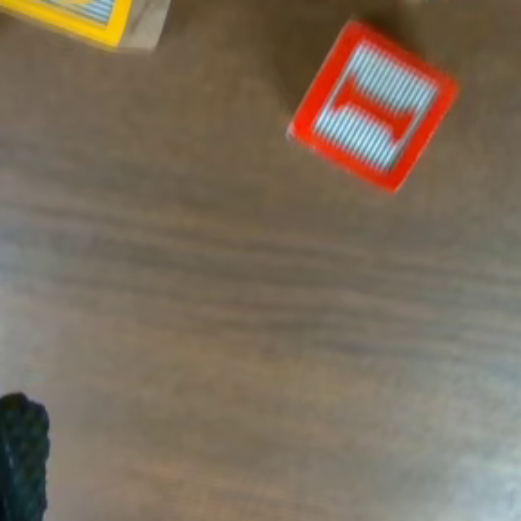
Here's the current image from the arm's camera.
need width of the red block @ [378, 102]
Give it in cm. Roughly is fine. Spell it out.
three centimetres
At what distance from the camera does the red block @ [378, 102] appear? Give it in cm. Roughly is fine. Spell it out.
fourteen centimetres
